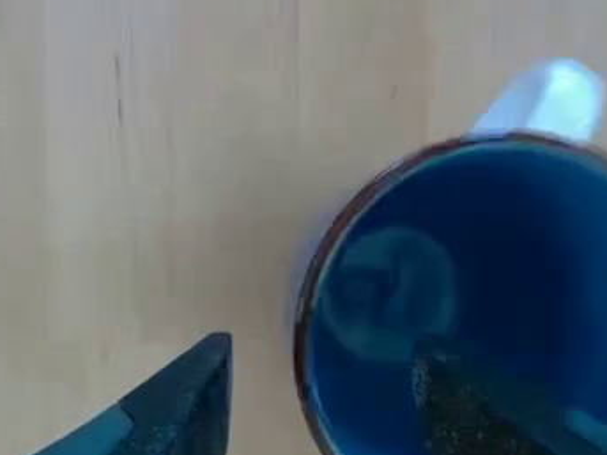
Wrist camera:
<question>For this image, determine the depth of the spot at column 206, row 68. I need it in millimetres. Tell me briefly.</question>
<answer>The spot at column 206, row 68 lies at roughly 211 mm from the camera.</answer>
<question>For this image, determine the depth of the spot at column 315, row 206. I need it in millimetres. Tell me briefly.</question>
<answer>The spot at column 315, row 206 lies at roughly 215 mm from the camera.</answer>
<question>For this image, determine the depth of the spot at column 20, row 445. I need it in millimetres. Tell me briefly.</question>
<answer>The spot at column 20, row 445 lies at roughly 202 mm from the camera.</answer>
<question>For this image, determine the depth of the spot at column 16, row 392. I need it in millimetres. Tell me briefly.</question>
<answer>The spot at column 16, row 392 lies at roughly 202 mm from the camera.</answer>
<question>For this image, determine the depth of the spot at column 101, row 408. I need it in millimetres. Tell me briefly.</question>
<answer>The spot at column 101, row 408 lies at roughly 206 mm from the camera.</answer>
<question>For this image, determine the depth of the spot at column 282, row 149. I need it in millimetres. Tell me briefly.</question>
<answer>The spot at column 282, row 149 lies at roughly 214 mm from the camera.</answer>
